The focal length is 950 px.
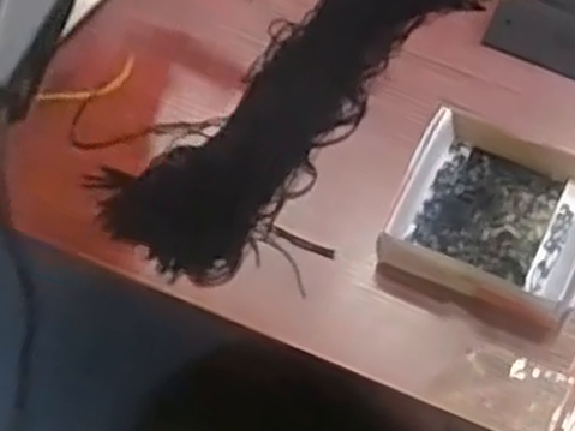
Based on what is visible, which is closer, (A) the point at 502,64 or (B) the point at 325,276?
(B) the point at 325,276

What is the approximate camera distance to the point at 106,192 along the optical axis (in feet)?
1.927

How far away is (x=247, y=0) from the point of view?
664 mm

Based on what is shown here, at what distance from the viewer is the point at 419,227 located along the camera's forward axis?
1.841 feet

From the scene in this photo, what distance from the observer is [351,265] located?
56.0 cm

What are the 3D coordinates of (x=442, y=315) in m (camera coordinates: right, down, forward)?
(0.089, 0.057, 0.540)

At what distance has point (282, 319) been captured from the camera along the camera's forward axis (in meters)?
0.547

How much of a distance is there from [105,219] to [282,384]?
20.6 centimetres

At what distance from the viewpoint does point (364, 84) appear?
61.9 centimetres

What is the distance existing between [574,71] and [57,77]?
33.4 centimetres

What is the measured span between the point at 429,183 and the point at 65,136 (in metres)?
0.229

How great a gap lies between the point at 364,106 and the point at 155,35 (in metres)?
0.151

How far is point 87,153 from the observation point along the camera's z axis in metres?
0.604

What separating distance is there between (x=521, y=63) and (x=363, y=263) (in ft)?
0.590

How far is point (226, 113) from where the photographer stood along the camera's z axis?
0.608m

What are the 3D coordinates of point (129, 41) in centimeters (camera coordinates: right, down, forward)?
(-10.4, -11.3, 64.8)

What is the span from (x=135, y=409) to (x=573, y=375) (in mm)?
338

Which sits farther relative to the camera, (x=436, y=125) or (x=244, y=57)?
(x=244, y=57)

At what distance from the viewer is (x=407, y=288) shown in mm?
548

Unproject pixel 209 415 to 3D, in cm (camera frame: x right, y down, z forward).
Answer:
(-5.8, 15.1, 70.8)
